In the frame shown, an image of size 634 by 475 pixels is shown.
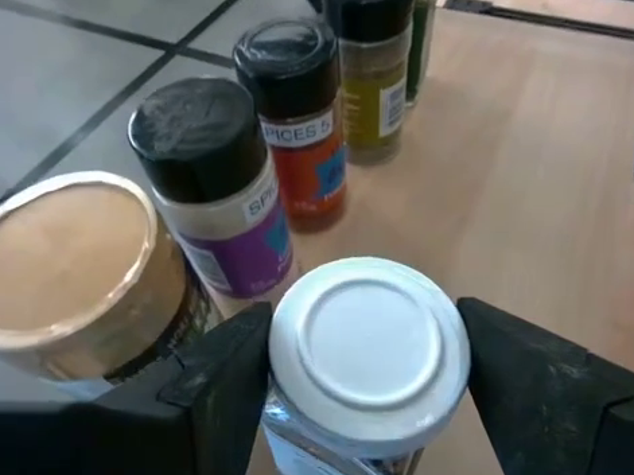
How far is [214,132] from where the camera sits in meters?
0.144

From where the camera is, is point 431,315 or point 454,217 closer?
point 431,315

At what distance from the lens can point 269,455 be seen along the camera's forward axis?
7.37 inches

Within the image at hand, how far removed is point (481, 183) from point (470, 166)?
1.5cm

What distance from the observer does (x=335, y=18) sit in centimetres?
21.1

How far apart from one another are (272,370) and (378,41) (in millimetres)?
179

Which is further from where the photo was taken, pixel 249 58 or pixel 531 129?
pixel 531 129

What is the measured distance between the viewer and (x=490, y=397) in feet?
0.284

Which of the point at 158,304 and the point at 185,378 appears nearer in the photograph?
the point at 185,378

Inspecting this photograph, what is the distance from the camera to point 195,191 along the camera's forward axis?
0.151 metres

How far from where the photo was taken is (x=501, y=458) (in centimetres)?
8.4

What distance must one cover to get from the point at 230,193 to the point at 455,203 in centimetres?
15.0

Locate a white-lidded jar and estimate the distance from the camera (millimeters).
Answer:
(368, 347), 90 millimeters

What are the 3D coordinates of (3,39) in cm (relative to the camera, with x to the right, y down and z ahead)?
(-156.1, -98.6, 216.6)

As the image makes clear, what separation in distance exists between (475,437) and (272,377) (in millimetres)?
131

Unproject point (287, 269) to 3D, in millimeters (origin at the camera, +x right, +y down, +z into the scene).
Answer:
(-14, 16, 214)

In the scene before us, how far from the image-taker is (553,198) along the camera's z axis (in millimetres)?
250

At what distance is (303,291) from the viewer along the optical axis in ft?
0.322
